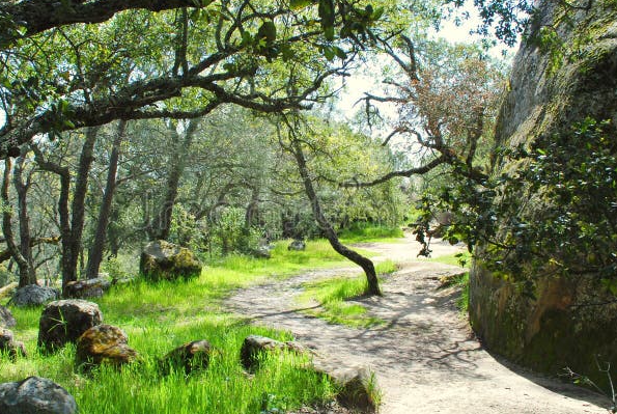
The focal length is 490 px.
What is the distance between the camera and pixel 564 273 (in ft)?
11.8

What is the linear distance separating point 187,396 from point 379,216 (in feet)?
82.5

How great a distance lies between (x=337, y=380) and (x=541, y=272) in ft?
10.4

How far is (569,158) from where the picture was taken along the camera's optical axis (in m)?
3.43

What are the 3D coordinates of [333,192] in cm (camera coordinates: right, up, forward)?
(124, 74, 2525)

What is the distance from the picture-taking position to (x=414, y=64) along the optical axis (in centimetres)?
1429

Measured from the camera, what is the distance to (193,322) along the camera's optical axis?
9.32 meters

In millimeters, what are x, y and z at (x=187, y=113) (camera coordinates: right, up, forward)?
(-2083, 1598, 8350)

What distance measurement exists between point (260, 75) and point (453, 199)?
7585 millimetres

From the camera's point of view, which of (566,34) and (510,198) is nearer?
(510,198)

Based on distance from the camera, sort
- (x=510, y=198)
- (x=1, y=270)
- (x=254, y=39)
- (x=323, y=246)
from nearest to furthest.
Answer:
(x=254, y=39)
(x=510, y=198)
(x=323, y=246)
(x=1, y=270)

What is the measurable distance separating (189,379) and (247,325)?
360 centimetres

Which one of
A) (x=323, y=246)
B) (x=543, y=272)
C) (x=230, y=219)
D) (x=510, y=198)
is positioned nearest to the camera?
(x=510, y=198)

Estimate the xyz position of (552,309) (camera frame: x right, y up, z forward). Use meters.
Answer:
(3.09, -1.31, 6.49)

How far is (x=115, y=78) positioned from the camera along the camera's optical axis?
7583 millimetres

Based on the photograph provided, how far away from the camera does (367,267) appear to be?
12.3 meters

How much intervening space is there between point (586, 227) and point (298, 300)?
10.1m

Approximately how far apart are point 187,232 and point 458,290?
1124 centimetres

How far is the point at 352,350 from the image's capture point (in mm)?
7760

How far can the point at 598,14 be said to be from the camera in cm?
775

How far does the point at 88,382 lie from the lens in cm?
513

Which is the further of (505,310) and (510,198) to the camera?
(505,310)
